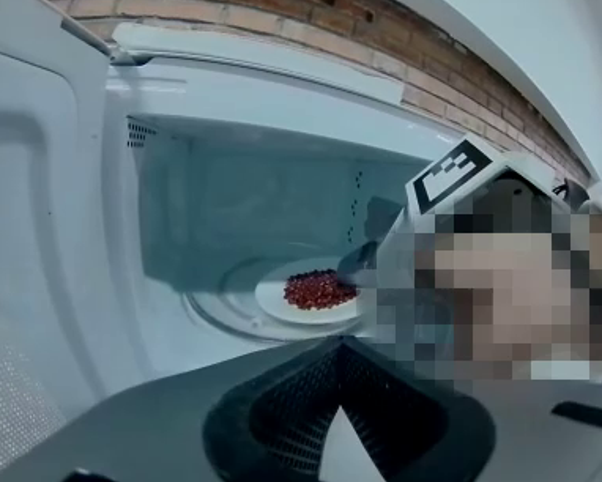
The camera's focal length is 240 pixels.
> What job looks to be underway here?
It looks like a plate of food is being put into or taken out of a microwave.
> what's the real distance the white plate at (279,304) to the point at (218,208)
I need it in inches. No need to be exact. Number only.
8
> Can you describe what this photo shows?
A white microwave stands open in front of a brick wall, with a white plate of small dark red pieces inside it. Part of a gripper fills the bottom of the view, and a device with a black and white marker is at the right. An area on the right has been pixelated.
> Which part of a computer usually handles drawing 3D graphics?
The graphics card, or GPU
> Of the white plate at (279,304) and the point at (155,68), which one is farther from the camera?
white plate at (279,304)
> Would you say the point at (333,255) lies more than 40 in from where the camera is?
no
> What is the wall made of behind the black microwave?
The microwave is white, not black, and the wall behind it is brick.
